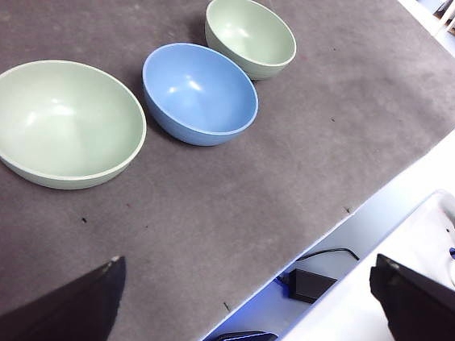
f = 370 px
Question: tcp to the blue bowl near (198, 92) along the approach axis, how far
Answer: 37.9 cm.

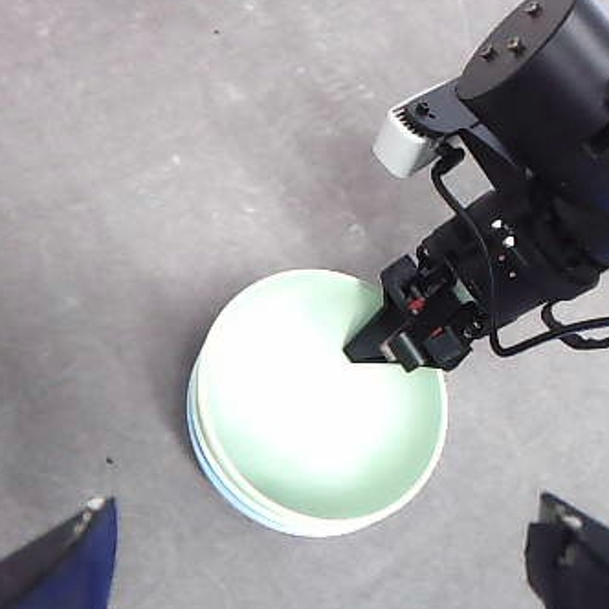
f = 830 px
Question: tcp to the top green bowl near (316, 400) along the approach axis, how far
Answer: 32.7 cm.

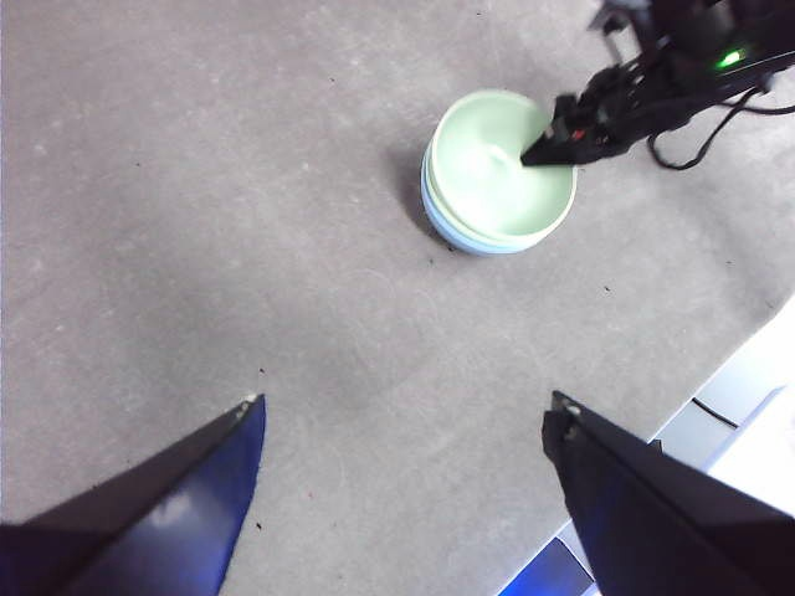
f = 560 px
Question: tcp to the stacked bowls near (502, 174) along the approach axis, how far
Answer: 43.9 cm.

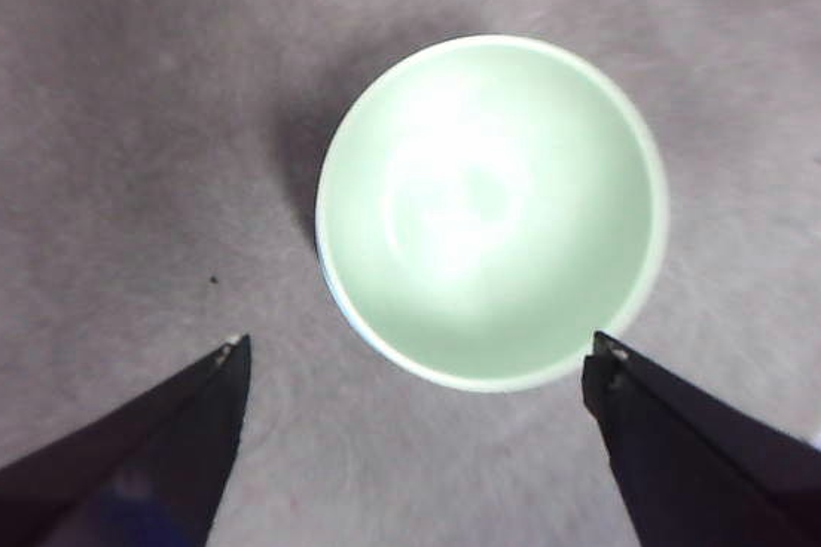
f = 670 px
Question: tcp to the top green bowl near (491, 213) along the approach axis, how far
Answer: 21.1 cm.

